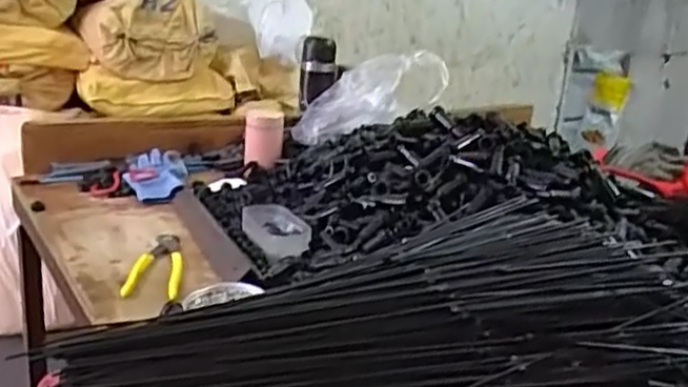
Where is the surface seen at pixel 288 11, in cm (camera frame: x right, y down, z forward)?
(-17.3, -57.2, 228.7)

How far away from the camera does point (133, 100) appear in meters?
2.13

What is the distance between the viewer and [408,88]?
1.19 m

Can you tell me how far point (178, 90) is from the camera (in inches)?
85.91

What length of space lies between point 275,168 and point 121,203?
24.5 centimetres

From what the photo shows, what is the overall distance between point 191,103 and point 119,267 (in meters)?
1.42

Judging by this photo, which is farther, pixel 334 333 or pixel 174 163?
pixel 174 163

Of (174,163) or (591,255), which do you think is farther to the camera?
(174,163)

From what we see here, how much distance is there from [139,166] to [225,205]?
19.0 centimetres

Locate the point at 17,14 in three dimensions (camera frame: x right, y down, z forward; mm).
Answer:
(-931, -511, 2078)

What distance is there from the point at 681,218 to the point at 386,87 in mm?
478

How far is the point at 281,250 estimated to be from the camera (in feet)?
2.95

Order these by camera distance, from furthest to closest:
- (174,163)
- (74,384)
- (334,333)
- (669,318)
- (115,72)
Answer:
(115,72)
(174,163)
(669,318)
(334,333)
(74,384)

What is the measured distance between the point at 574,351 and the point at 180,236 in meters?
0.54

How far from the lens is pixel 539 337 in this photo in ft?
1.99

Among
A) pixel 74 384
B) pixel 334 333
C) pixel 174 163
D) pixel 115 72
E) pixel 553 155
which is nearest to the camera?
pixel 74 384

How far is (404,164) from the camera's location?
1.03 meters

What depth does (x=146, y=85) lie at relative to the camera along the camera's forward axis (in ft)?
7.00

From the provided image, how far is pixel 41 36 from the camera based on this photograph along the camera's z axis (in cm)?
214.2

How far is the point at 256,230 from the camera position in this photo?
0.96 metres

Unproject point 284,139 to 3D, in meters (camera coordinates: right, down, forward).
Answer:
(-0.102, -0.093, 1.246)

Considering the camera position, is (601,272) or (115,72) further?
(115,72)

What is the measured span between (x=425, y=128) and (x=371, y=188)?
15.7cm
